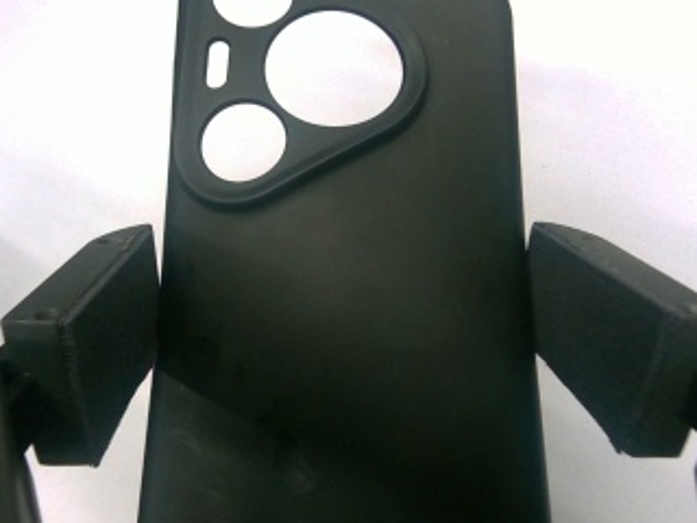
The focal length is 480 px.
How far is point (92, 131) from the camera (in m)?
0.278
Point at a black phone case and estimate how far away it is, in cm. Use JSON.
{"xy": [343, 406], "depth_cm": 7.9}
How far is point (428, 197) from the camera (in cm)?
8.6
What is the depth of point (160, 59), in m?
0.282
